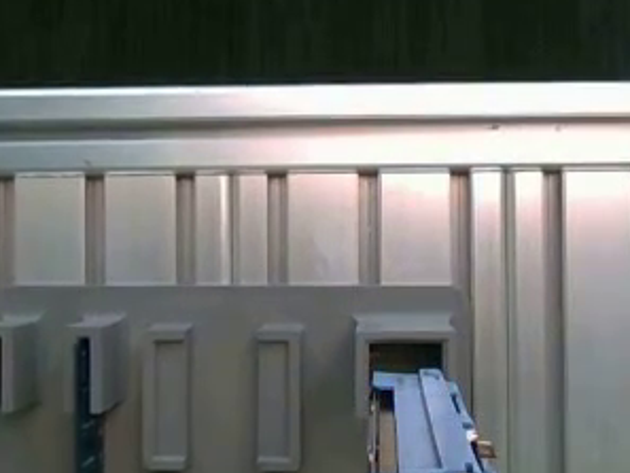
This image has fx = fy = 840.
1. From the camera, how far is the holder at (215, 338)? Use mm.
358 mm
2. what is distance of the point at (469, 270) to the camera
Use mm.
360 mm
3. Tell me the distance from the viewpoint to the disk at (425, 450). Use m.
0.182 m
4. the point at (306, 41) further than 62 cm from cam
Yes
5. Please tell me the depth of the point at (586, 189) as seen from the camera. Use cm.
35.4 cm
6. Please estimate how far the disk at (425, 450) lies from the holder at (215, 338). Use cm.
18.7 cm
